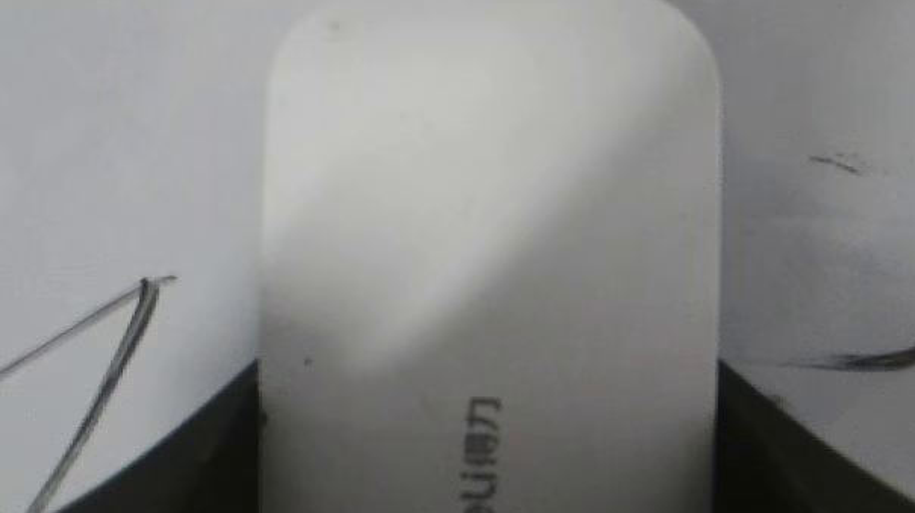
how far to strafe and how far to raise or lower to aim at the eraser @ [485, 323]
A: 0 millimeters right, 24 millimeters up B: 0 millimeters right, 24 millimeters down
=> A
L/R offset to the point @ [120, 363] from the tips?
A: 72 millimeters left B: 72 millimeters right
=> A
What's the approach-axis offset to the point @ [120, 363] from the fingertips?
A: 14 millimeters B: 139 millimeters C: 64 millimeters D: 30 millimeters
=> D
